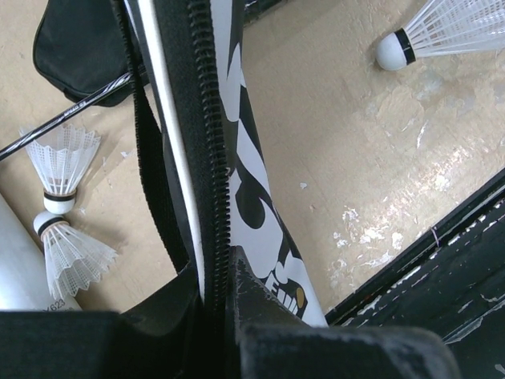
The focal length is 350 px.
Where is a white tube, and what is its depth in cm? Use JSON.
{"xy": [11, 286], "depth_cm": 29.1}
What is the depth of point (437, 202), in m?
0.275
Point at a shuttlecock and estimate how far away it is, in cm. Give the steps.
Position in the image: (80, 258)
Edges: (48, 280), (79, 232)
Span in the image = √((79 - 48)² + (280 - 232)²) = 57 px
Physical span ≈ 4.7 cm
Distance = focal length · physical span / span in the image = 350 · 4.7 / 57 = 28.9 cm
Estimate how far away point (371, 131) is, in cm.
27.6
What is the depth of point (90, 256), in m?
0.292
